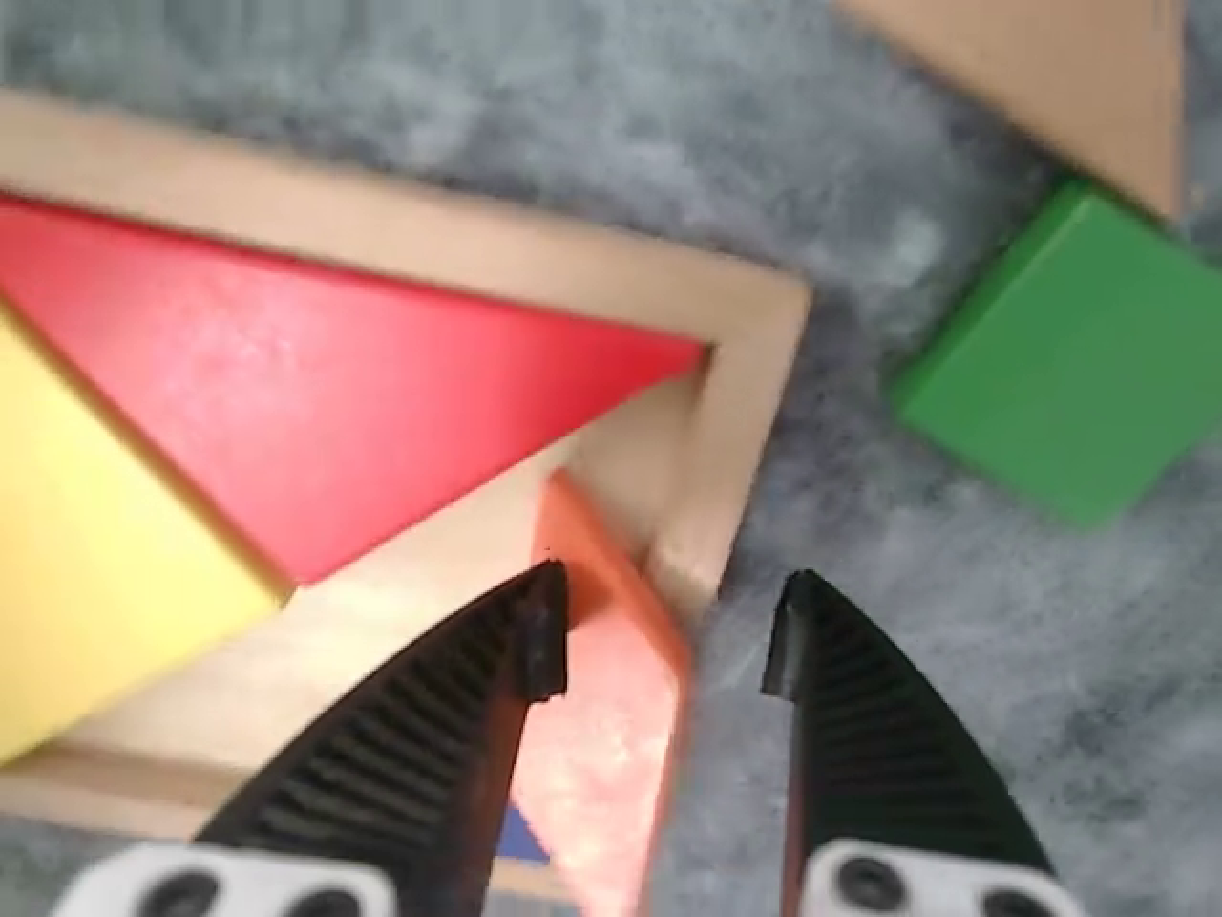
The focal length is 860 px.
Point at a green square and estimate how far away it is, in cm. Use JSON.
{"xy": [1079, 365], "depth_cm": 10.9}
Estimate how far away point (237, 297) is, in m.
0.111
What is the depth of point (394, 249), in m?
0.107
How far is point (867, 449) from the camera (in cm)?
12.5
